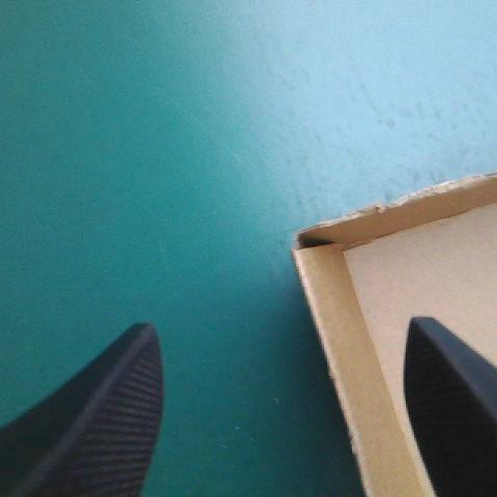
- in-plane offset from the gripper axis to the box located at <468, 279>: right 4 inches, down 2 inches
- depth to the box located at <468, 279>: 11 inches
